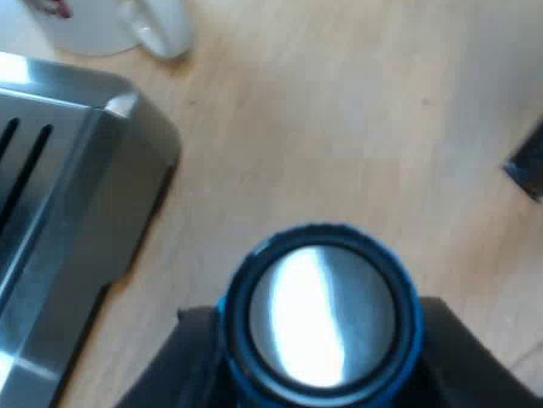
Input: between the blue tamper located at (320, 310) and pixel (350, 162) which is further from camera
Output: pixel (350, 162)
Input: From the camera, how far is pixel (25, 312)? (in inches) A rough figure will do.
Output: 11
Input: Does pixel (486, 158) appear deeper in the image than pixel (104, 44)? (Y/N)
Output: N
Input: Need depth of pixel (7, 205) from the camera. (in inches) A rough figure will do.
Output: 12
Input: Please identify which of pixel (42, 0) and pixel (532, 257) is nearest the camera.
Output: pixel (532, 257)
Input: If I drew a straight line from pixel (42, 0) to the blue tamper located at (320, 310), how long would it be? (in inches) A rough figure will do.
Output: 12
